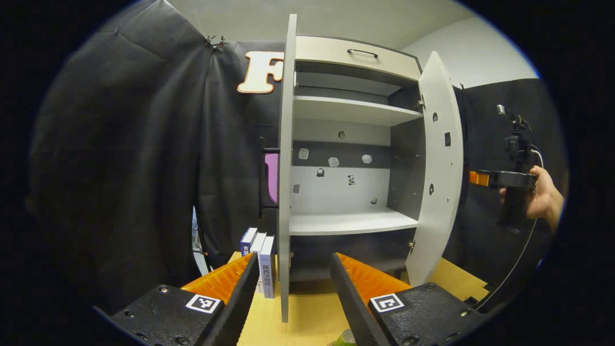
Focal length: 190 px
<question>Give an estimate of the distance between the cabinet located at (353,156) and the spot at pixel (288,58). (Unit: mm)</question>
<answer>about 607 mm</answer>
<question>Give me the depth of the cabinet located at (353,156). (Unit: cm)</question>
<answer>about 78.4 cm</answer>
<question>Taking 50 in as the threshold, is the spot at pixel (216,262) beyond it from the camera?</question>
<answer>no</answer>
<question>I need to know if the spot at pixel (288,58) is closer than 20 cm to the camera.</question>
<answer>no</answer>
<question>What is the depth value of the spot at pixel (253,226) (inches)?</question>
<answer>about 33.3 in</answer>
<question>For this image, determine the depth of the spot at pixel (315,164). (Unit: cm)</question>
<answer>about 76.7 cm</answer>
